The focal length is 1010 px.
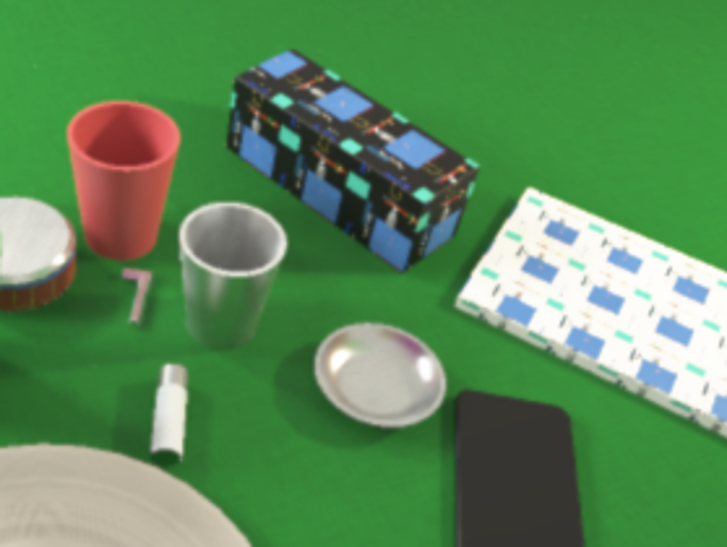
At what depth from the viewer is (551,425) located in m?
0.669

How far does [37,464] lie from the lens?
1.840 feet

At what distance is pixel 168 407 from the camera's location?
1.978ft

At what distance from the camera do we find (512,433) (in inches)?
25.87

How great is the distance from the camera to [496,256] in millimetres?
773

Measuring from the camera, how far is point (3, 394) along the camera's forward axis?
0.606 meters

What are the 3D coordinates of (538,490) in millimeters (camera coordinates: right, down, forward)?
(104, 133, 629)

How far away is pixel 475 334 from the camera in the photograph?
72.6cm

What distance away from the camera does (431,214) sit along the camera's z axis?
0.731 metres

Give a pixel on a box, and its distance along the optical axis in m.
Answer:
[350, 157], 0.734 m

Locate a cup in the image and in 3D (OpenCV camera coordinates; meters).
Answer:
[121, 194], at (-0.161, -0.053, 0.655)
